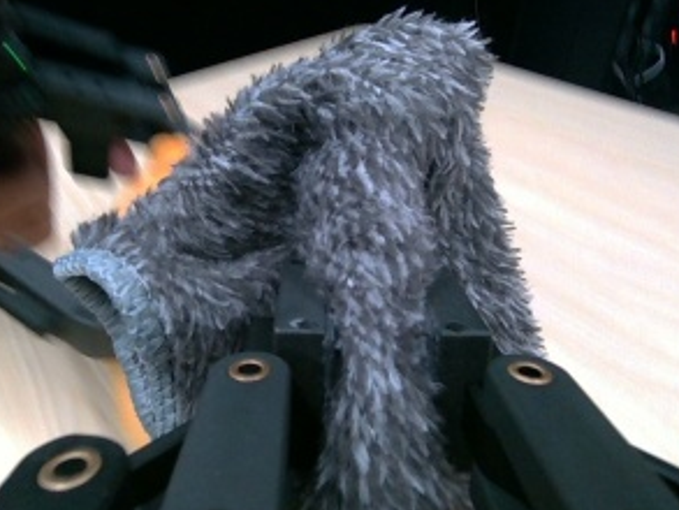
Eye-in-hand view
Question: How far is the grey fabric located at (353,263) from me, looking through this camera? (Unit: cm) Use a full sentence.
Answer: The camera is separated from the grey fabric located at (353,263) by 8.2 cm.

Question: How far is the spot at (24,82) from me, looking through this camera? (Unit: cm) Use a full sentence.
Answer: The camera is separated from the spot at (24,82) by 16.6 cm.

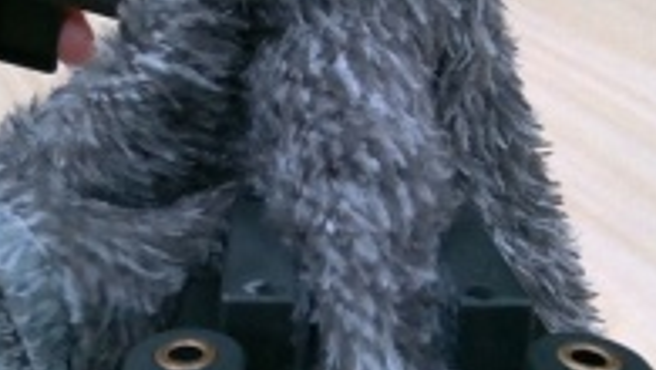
Question: How far is the grey fuzzy sock located at (351,99) from me, looking through this camera? (Unit: cm) Use a full sentence.
Answer: The camera is separated from the grey fuzzy sock located at (351,99) by 8.6 cm.

Question: How far is the spot at (102,216) from me, looking through this camera? (Unit: cm) Use a full sentence.
Answer: The camera is separated from the spot at (102,216) by 9.8 cm.

